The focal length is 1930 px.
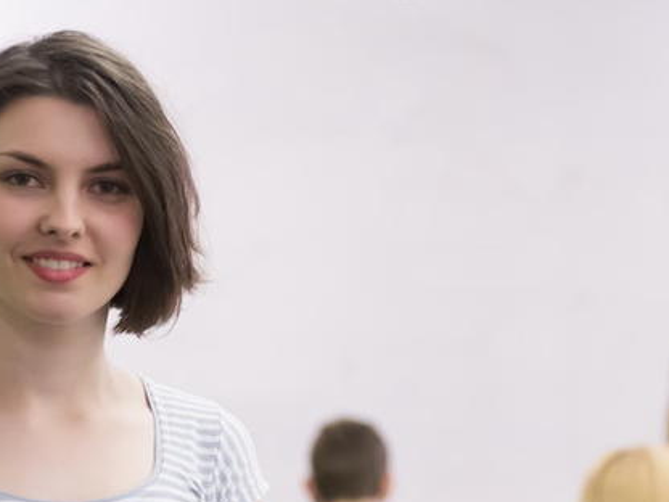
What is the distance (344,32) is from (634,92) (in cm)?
111

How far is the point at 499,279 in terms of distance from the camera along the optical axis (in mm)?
7013

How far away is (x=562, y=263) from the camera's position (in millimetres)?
7062

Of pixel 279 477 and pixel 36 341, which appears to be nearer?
pixel 36 341

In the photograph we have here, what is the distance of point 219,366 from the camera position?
6.76 m

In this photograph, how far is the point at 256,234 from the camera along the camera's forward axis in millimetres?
6828

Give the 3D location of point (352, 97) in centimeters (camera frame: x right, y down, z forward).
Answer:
(7, -55, 692)

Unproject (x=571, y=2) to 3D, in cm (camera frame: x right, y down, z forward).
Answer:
(87, -91, 710)

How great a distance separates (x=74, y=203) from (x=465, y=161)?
18.4 ft

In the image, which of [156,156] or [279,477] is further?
[279,477]

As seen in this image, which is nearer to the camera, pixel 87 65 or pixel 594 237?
pixel 87 65

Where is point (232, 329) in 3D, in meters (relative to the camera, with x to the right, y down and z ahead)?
(-0.36, 0.27, 6.78)

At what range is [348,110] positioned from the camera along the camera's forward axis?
691 centimetres

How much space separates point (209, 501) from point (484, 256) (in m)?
5.49

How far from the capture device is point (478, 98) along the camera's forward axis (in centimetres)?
701

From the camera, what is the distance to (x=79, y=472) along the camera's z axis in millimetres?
1495

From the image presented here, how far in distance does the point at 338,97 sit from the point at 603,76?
100 cm

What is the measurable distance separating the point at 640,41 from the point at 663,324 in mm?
1051

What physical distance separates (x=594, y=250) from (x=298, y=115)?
3.94 ft

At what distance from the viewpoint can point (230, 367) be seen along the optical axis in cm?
677

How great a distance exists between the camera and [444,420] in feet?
22.8
